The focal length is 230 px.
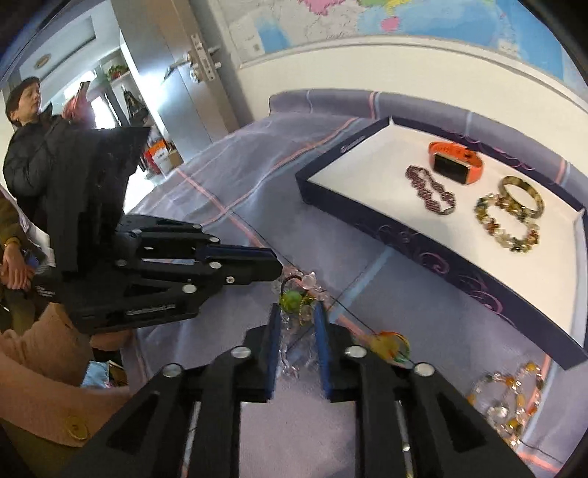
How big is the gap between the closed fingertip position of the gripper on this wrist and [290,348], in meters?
0.025

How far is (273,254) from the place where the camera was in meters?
0.158

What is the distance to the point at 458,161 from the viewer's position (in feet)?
0.545

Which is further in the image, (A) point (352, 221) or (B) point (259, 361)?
(A) point (352, 221)

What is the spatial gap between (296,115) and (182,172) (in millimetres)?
250

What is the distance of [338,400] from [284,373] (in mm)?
69

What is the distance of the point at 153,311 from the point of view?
3.57 inches

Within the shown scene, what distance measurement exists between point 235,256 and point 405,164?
0.203m

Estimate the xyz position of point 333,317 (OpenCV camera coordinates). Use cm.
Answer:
(2.5, 4.1, 14.2)

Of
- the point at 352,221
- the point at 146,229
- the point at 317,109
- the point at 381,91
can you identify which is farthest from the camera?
the point at 317,109

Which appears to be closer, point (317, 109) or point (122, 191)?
point (122, 191)

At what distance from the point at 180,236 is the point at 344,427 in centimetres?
16.7

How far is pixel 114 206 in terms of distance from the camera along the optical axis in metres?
0.100

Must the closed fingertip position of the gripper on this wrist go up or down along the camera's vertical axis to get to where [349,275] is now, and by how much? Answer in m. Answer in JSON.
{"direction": "up", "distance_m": 0.021}

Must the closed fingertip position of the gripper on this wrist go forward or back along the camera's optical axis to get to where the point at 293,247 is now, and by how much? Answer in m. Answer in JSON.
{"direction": "forward", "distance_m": 0.058}

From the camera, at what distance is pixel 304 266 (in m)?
0.173

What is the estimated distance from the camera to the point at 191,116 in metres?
0.663

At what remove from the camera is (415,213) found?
173 millimetres

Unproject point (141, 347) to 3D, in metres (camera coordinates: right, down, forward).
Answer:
(-0.142, 0.086, 0.159)

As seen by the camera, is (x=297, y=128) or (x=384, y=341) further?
(x=297, y=128)

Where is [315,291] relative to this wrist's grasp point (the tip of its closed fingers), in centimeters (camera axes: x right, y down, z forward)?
(1.3, -1.1, 2.3)

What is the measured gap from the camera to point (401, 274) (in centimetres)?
14.6

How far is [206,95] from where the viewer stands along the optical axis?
1.648 feet

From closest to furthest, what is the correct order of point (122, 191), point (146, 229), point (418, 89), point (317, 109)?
point (122, 191) < point (146, 229) < point (418, 89) < point (317, 109)

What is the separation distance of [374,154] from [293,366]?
0.786 ft

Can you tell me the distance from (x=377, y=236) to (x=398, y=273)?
34 millimetres

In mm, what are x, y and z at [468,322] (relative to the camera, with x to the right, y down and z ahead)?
(113, 44, 110)
